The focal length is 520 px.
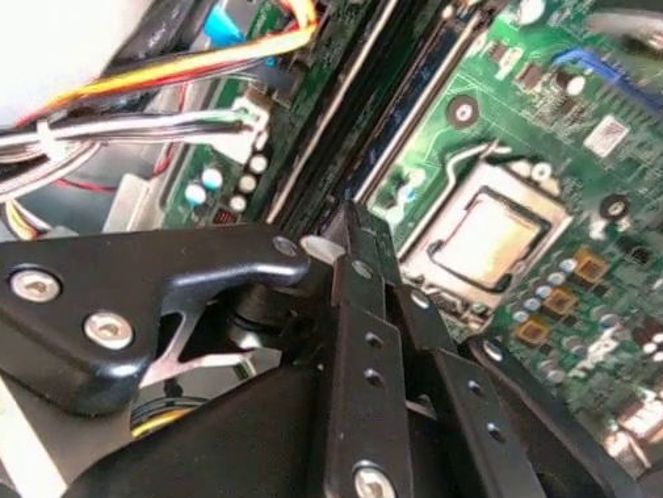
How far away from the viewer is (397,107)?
0.185 meters

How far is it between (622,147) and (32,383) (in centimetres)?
20.6

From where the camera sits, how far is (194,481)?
6.1cm

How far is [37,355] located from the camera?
0.221ft

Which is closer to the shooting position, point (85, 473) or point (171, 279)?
point (85, 473)

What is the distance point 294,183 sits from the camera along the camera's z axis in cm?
19.1

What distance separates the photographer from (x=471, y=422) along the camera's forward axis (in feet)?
0.278

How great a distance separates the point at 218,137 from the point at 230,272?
74 millimetres

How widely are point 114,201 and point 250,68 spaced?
0.100 meters

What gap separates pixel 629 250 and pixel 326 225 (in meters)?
0.127

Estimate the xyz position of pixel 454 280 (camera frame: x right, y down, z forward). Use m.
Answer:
(0.052, 0.013, 0.220)

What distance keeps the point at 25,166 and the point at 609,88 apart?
0.194 metres

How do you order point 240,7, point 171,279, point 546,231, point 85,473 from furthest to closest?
point 546,231
point 240,7
point 171,279
point 85,473

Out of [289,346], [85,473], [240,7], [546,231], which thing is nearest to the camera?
[85,473]

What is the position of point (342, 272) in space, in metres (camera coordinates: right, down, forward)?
(0.002, 0.005, 0.118)

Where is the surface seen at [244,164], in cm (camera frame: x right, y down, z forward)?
(-3.2, -3.1, 19.5)

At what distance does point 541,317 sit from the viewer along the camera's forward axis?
0.232 metres

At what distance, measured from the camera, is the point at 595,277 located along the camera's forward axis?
21.8 centimetres

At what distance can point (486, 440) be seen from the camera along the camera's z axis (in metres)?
0.082

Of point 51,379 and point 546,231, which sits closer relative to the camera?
point 51,379

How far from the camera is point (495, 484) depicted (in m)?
0.074

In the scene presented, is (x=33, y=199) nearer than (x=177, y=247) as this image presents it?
No

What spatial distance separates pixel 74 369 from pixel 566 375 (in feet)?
0.779
